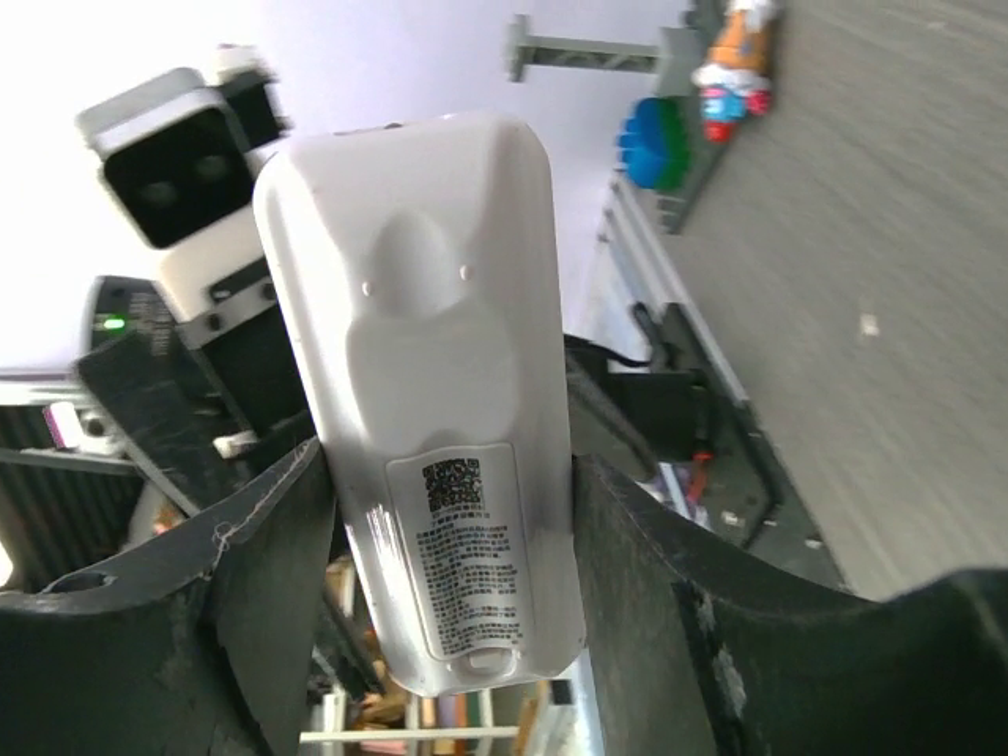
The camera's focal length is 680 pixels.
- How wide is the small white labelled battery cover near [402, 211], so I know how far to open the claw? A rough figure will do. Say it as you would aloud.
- Forty-seven millimetres
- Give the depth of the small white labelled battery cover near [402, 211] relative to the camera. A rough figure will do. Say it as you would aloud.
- One hundred nine millimetres
